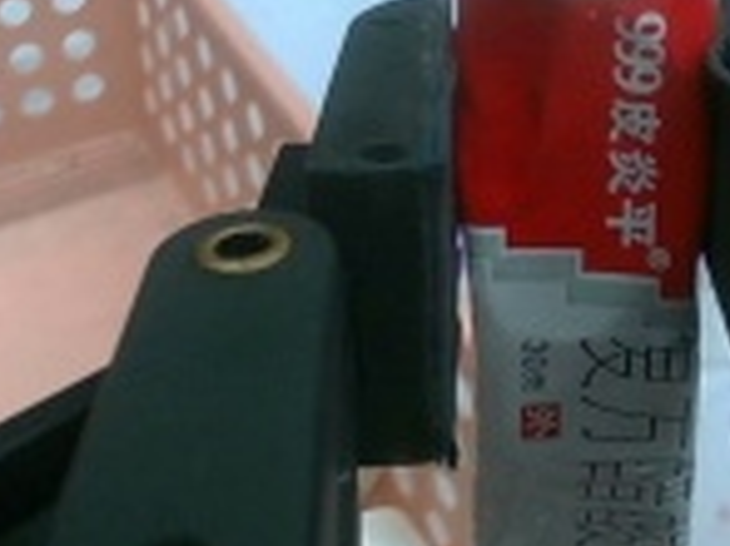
Tell me the distance from the viewpoint to the red-and-white ointment tube at [573, 280].
(a) 99 millimeters (b) 47 millimeters
(a) 99 millimeters
Where along the depth axis is the spot at pixel [623, 96], counting from the camera?
(a) 50 millimeters (b) 92 millimeters
(b) 92 millimeters
Order the spot at pixel [662, 156] and the spot at pixel [171, 389] by distance to the camera: which is closest?
(a) the spot at pixel [171, 389] (b) the spot at pixel [662, 156]
(a) the spot at pixel [171, 389]
the spot at pixel [240, 2] or the spot at pixel [76, 126] nearer to camera
(a) the spot at pixel [240, 2] (b) the spot at pixel [76, 126]
(b) the spot at pixel [76, 126]
how far away is the spot at pixel [439, 503] from the camera in this shot
(a) 975 millimeters (b) 232 millimeters (c) 476 millimeters
(b) 232 millimeters
How far from the camera would you say the spot at pixel [126, 116] is?
(a) 344 millimeters (b) 596 millimeters
(a) 344 millimeters
